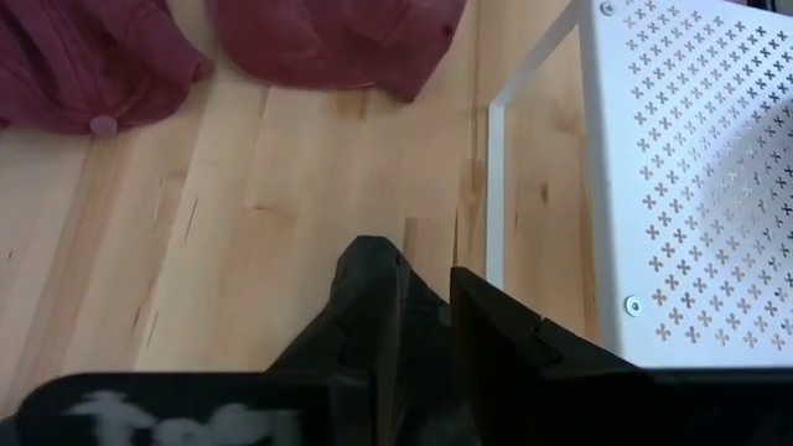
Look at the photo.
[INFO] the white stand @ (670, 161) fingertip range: 7 inches
